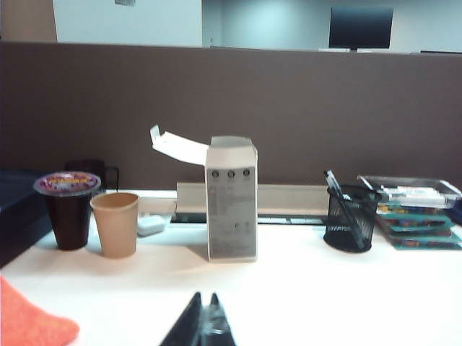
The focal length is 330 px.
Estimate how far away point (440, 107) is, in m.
0.716
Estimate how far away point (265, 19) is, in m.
4.321
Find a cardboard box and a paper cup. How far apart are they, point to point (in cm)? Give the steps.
Cardboard box: pixel (231, 197), depth ≈ 49.5 cm
Paper cup: pixel (115, 223), depth ≈ 50.9 cm
Gap across the image ≈ 18.4 cm
Depth gap = 50.9 − 49.5 = 1.4 cm
Distance = √(gap across the image² + depth gap²) = √(18.4² + 1.4²) = 18.5 cm
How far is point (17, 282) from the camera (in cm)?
47.0
